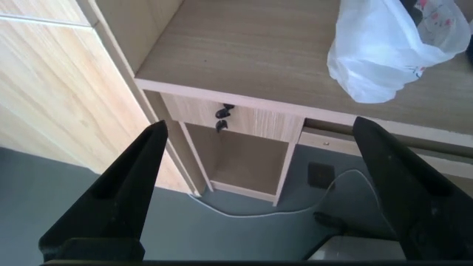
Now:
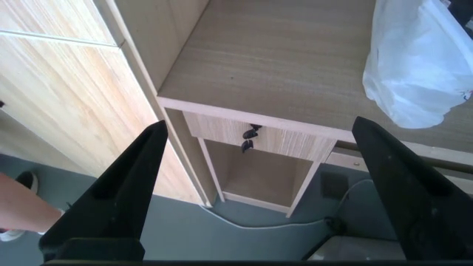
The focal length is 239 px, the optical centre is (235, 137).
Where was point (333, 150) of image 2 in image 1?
[303, 129]
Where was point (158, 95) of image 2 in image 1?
[135, 77]
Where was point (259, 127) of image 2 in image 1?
[232, 107]
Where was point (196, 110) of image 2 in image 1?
[173, 91]
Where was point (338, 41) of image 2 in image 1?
[309, 26]
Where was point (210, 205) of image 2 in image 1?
[198, 194]
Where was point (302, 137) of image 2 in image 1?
[273, 116]
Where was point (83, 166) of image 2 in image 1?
[74, 155]
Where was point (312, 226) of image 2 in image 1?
[298, 214]
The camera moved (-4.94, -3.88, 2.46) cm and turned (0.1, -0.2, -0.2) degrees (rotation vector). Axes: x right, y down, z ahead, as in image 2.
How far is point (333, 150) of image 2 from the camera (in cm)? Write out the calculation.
In image 1: (303, 129)
Lens distortion: small
Corrected for the turn = (303, 129) rotated by (-0.1, 0.2, 0.2) degrees = (304, 130)
Shift in x = 304 - 333 = -29 px
Pixels from centre = 304 - 235 = 69 px
Depth = (focal length * move right - pixels from centre * move ahead) / shift = (239 * (-4.94) - 69 * 2.46) / (-29) = (-1180.66 - 169.74) / (-29) = -1350.4 / (-29) = 46.6 cm
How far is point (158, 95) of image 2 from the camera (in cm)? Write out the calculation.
In image 1: (135, 77)
Lens distortion: small
Corrected for the turn = (135, 77) rotated by (-0.1, 0.2, 0.2) degrees = (136, 77)
Shift in x = 136 - 158 = -22 px
Pixels from centre = 136 - 235 = -99 px
Depth = (focal length * move right - pixels from centre * move ahead) / shift = (239 * (-4.94) - (-99) * 2.46) / (-22) = (-1180.66 - (-243.54)) / (-22) = -937.12 / (-22) = 42.6 cm
